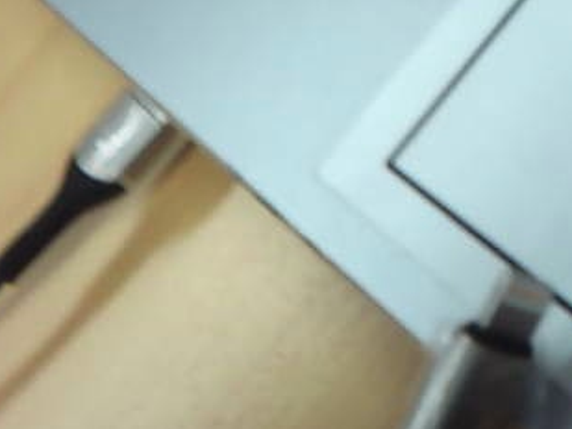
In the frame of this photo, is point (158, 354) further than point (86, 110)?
No

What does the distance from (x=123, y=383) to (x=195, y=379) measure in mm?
15

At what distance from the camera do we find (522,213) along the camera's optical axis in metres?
0.10

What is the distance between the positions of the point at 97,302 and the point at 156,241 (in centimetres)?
1.6

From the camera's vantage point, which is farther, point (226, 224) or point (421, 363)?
point (226, 224)

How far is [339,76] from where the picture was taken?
0.12m

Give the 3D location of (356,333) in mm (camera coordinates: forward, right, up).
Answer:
(129, 11, -18)

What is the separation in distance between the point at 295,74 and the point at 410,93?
0.067 ft

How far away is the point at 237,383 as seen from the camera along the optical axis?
13.8 centimetres

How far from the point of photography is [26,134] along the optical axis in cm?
19.1

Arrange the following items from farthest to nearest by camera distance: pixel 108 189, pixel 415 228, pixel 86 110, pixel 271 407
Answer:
pixel 86 110, pixel 108 189, pixel 271 407, pixel 415 228

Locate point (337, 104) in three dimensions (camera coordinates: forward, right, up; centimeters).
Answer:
(11.9, 0.7, 1.6)

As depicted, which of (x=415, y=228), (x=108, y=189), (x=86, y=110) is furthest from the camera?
(x=86, y=110)

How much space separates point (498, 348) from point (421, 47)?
4.8 cm

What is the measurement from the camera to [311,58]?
4.93 inches

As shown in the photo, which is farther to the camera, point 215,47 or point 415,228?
point 215,47

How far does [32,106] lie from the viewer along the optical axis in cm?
19.4

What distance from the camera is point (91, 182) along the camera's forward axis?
6.02 inches

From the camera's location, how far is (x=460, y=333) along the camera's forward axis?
0.09m

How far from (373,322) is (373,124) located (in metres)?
0.03

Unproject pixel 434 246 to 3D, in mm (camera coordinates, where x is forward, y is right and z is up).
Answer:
(103, 18, -4)

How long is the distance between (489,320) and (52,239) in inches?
3.69

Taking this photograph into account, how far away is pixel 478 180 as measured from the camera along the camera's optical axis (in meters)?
0.10
